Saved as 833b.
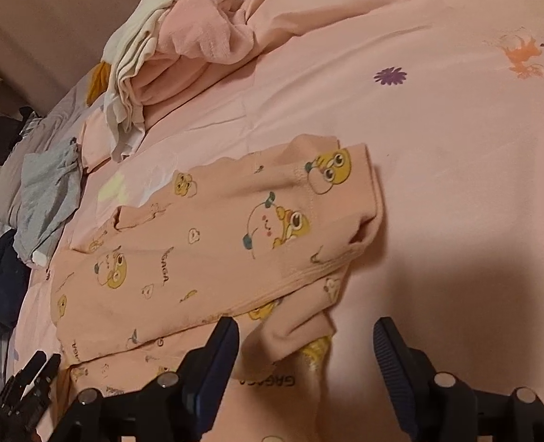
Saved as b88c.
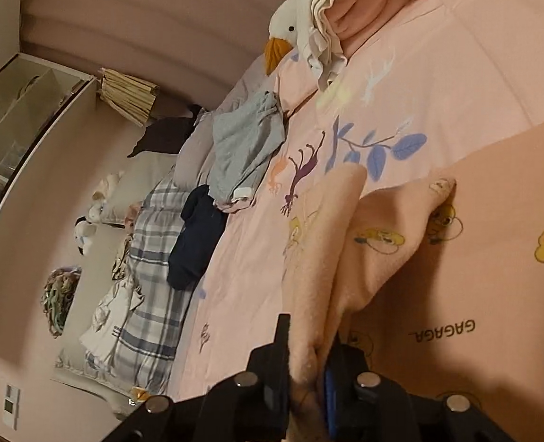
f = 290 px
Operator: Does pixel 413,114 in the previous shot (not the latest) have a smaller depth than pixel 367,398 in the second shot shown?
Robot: No
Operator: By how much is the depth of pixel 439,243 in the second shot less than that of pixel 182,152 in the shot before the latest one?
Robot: 16.1 cm
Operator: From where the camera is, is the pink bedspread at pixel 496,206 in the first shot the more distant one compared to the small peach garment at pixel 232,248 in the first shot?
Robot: No
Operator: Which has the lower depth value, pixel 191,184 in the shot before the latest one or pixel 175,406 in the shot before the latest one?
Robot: Pixel 175,406 in the shot before the latest one
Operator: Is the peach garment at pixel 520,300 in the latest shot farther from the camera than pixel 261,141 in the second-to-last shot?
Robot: No
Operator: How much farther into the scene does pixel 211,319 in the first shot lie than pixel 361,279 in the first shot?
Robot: Around 3.4 cm
